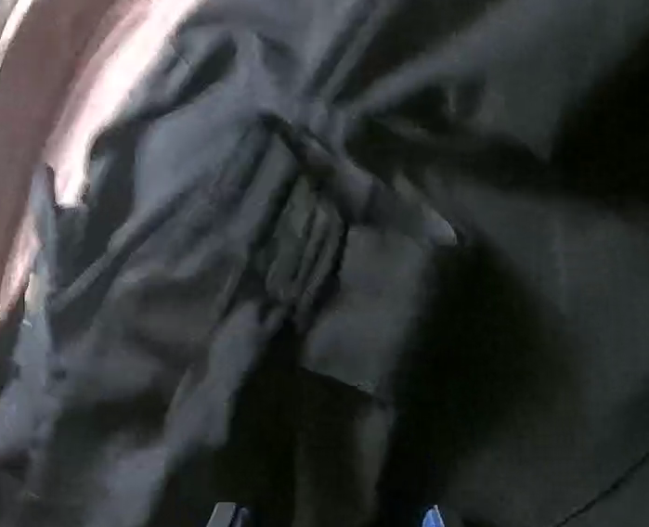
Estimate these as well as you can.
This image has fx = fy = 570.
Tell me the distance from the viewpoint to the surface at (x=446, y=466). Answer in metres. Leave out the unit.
0.121

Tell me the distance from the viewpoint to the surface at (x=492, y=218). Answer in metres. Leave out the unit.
0.130

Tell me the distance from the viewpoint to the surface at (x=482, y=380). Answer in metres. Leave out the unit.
0.123

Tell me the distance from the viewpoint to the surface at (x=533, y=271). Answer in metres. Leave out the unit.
0.122

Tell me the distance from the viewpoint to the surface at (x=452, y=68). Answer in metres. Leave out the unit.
0.126

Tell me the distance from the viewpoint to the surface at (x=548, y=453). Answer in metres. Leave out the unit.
0.110

